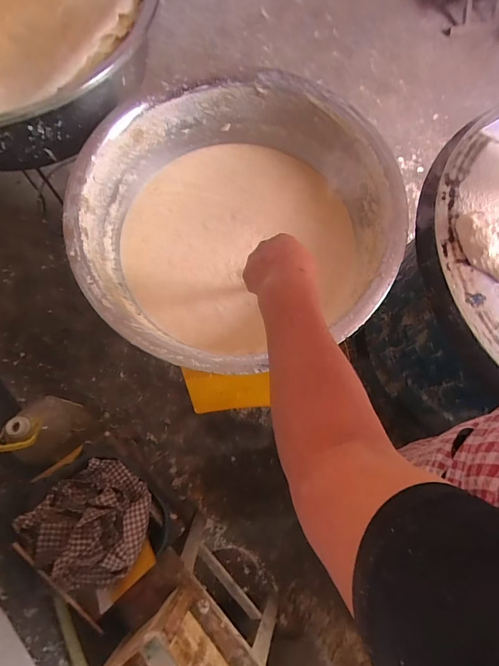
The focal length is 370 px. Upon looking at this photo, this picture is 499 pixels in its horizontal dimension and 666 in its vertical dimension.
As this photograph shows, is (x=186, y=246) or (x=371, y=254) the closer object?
(x=371, y=254)

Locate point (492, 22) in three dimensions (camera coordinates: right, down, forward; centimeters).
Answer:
(103.0, -131.9, 156.1)

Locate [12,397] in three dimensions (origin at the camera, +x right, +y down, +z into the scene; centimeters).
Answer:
(-76.0, 20.8, 117.7)

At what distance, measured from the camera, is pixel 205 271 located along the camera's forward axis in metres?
0.717

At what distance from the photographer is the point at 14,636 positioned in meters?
0.573

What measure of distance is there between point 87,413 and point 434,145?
163.4 centimetres

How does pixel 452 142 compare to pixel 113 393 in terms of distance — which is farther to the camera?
pixel 113 393

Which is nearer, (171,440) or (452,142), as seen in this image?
(452,142)

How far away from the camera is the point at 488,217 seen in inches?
21.79

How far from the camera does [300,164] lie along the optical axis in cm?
77.1

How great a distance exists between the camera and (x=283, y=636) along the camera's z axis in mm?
1022

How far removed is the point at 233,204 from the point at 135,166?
8.06 inches

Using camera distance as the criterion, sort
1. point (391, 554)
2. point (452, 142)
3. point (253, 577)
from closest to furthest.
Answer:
point (391, 554) < point (452, 142) < point (253, 577)

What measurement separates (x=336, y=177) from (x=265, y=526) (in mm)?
972

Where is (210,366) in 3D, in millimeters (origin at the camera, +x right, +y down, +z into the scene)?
(-57, 50, 540)

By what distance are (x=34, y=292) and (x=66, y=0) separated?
2.728 feet

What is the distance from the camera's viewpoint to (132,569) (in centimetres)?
70.7

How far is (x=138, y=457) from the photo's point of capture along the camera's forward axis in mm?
1023

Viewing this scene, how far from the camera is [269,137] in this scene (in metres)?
0.772

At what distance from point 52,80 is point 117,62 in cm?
12.4

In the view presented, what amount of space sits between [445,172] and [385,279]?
208 millimetres

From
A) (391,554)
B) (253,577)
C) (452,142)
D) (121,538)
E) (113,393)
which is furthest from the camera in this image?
(113,393)

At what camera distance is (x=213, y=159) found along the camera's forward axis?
0.797 m
